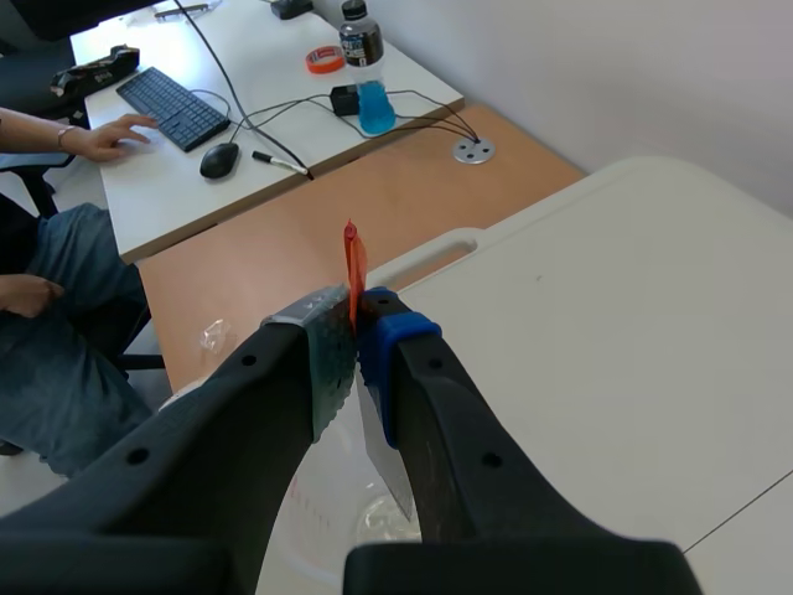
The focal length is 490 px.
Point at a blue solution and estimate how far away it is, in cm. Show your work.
Position in the image: (378, 118)
Endpoints: (359, 108), (392, 107)
Apparent size = √((392 − 359)² + (108 − 107)²) = 33 px
True size ≈ 6.3 cm
Depth = focal length × true size ÷ apparent size = 490 × 6.3 ÷ 33 = 93.5 cm
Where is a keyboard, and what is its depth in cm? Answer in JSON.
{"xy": [188, 120], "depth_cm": 101.7}
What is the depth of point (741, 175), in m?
0.56
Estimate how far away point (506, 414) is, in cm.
33.5
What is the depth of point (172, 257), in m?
0.80
